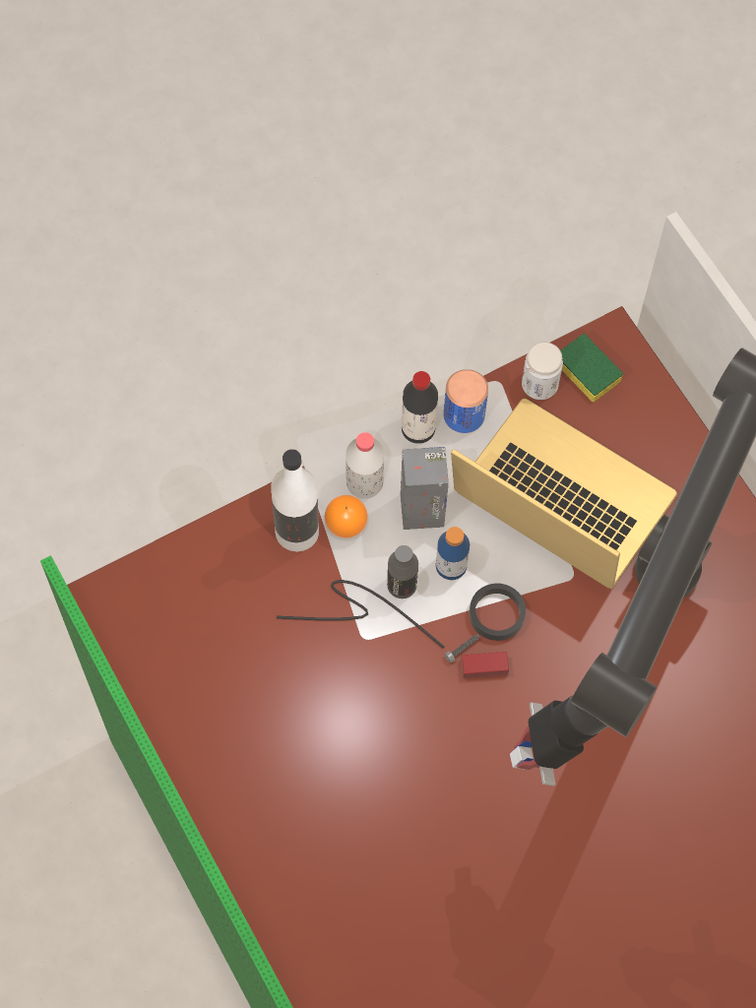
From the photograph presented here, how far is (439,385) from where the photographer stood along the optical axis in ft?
14.97

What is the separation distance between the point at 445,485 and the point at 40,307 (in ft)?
5.57

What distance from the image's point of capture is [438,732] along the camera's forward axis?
128.96 inches

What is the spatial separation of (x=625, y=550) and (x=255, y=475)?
1287mm

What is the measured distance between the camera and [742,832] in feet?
10.54

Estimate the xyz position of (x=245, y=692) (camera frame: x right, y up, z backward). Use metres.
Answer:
(-0.221, -0.315, -3.301)

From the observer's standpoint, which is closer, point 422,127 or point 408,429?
point 408,429

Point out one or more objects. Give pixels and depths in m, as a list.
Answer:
- jar [542,370]: 3.429 m

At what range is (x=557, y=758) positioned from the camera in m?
2.87

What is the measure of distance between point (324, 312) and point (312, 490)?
1466 millimetres

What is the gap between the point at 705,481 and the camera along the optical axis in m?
2.87

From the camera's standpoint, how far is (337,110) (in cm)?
486.4

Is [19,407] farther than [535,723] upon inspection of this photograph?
Yes

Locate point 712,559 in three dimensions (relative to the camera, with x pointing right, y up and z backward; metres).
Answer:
(0.577, -0.096, -3.405)

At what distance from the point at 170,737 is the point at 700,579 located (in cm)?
94.1

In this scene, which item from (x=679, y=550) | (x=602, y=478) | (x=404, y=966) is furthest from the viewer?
(x=602, y=478)

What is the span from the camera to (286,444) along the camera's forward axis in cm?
449.7

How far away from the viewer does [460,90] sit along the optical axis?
4.89m
